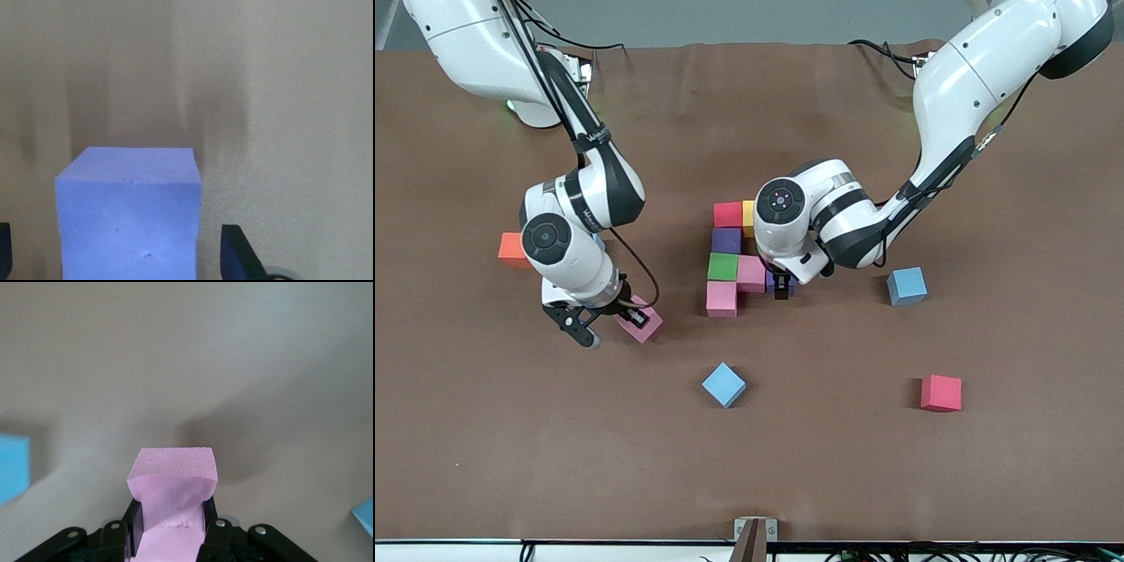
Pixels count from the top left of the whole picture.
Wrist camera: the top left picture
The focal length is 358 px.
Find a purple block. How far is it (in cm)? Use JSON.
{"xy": [128, 230], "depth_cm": 13.9}
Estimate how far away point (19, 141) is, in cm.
20.8
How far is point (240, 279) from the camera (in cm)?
12.1
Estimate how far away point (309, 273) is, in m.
0.199
